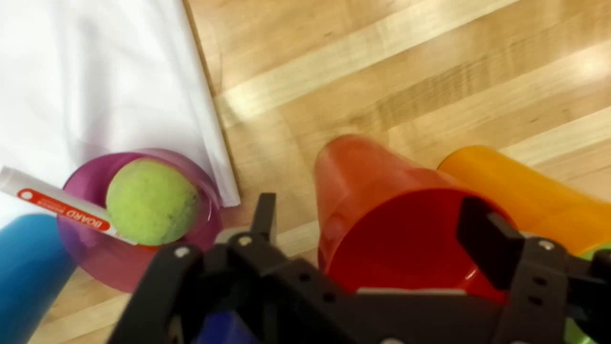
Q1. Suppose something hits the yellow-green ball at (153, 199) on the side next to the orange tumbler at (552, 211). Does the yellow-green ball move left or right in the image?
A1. left

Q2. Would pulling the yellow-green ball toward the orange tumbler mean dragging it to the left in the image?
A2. no

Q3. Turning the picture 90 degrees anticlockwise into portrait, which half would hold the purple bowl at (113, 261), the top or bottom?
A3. bottom

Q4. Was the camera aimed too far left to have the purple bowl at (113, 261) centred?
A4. no

